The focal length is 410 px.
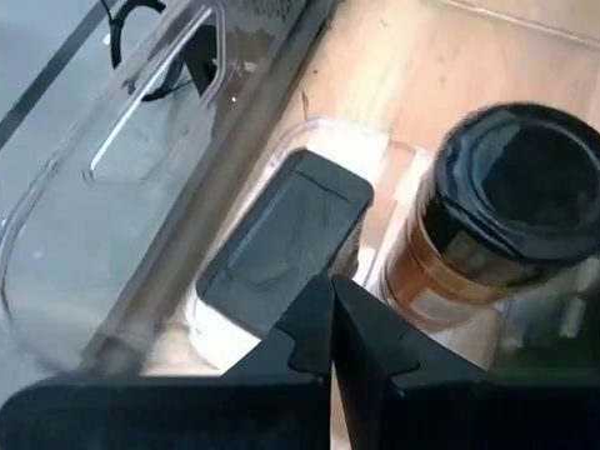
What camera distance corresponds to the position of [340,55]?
0.250 metres

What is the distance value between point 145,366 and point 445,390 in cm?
17.5

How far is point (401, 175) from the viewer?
0.217 meters

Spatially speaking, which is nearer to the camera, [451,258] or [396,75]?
[451,258]

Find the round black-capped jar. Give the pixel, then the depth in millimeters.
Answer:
[531,188], 92 millimeters

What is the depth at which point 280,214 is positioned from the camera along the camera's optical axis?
12.1cm

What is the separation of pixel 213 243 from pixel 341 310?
0.419ft

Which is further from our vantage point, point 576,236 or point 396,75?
point 396,75

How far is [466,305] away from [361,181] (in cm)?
4.8

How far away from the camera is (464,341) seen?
0.603ft

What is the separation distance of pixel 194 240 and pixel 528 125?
144 millimetres

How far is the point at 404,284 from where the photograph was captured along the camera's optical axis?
0.446 feet

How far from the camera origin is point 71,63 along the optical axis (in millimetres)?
1389

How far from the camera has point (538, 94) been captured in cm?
23.2

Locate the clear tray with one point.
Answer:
(125, 188)

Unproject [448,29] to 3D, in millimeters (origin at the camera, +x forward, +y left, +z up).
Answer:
(253, -92, 121)

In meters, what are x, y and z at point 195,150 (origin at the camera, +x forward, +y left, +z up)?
(0.192, 0.050, 0.035)

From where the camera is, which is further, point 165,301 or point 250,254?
point 165,301

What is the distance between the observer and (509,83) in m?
0.236
